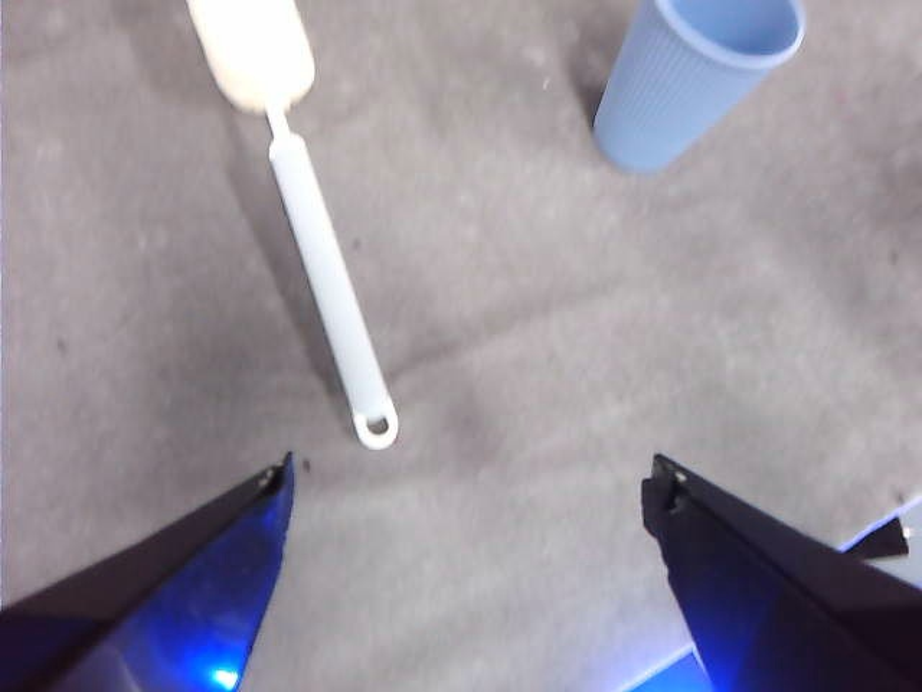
Q1. Numbering the items starting from the image's right edge, which gets number 1, the cup @ (692, 80) or the brush @ (310, 245)? Answer in JSON.
A1. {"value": "the cup"}

Q2. If the cup @ (692, 80) and the brush @ (310, 245) were packed in a box in reverse order from how the photo shows them, which side would the brush @ (310, 245) be on, left or right? Answer in JSON.
A2. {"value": "right"}

